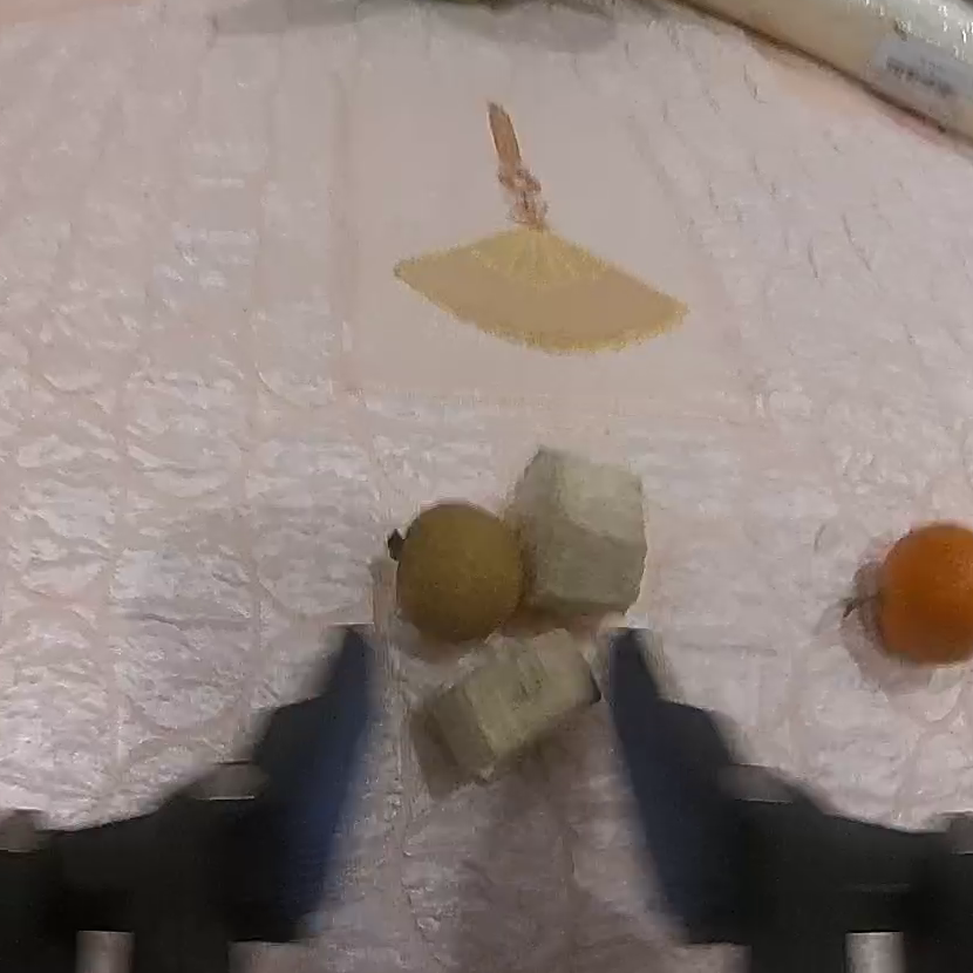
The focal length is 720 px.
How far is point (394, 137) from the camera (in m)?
0.20
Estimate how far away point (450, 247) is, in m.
0.18
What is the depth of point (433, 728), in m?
0.13
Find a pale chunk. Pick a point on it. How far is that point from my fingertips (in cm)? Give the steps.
Where the fingertips would meet: at (484, 665), depth ≈ 13.1 cm
Pale chunk: at (509, 702), depth ≈ 10.9 cm
Ahead = object depth - fingertip depth = 10.9 - 13.1 = -2.2 cm
Right of the fingertips ≈ 0.4 cm
Down from the fingertips ≈ 0.0 cm
Distance = √(ahead² + right² + down²) = √((-2.2)² + 0.4² + 0.0²) = 2.2 cm
